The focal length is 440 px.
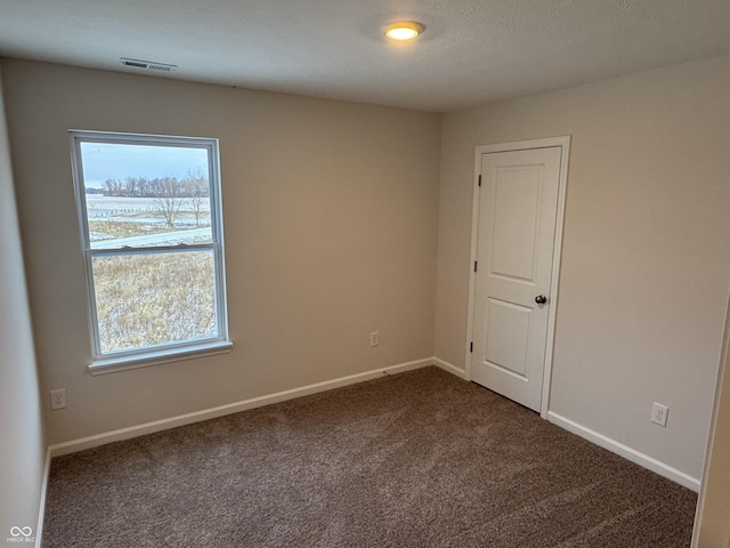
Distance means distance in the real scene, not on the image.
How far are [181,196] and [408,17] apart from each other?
1.93 meters

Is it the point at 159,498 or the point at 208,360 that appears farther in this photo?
the point at 208,360

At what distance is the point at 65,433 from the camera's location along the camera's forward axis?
272 centimetres

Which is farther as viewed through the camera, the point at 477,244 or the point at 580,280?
the point at 477,244

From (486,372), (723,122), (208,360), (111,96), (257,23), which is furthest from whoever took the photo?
(486,372)

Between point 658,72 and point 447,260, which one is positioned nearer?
point 658,72

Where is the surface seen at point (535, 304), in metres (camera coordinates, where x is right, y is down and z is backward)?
(1.26, 0.22, -3.25)

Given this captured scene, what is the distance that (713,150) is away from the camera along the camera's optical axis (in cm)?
223

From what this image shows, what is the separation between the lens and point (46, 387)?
2.63 m

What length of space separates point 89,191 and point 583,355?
3329mm

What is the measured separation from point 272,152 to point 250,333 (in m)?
1.34

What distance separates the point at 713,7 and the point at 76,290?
11.1 feet

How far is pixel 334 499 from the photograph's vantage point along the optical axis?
7.67ft

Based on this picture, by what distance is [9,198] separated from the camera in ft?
7.16

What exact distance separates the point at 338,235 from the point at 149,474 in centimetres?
205

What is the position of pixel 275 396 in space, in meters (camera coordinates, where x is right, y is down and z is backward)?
(-0.70, 0.96, -3.44)

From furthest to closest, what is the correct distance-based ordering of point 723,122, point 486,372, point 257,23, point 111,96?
1. point 486,372
2. point 111,96
3. point 723,122
4. point 257,23

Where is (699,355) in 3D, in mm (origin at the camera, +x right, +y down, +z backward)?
(1799, 438, -2357)

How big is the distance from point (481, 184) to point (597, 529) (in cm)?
244

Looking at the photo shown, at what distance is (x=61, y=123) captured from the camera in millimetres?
2498

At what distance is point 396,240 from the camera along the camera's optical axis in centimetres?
384

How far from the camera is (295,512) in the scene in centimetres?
225

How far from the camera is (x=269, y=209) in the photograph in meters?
3.20
